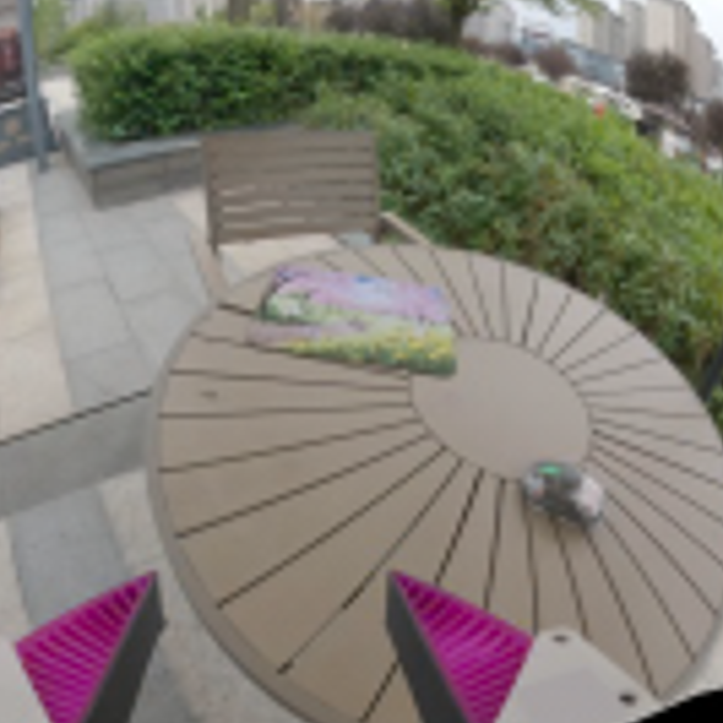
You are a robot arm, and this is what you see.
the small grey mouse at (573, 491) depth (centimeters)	44.6
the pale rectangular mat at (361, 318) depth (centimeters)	67.8
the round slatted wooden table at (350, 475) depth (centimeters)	46.3
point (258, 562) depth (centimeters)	37.2
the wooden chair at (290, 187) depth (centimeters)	122.4
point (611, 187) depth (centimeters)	223.6
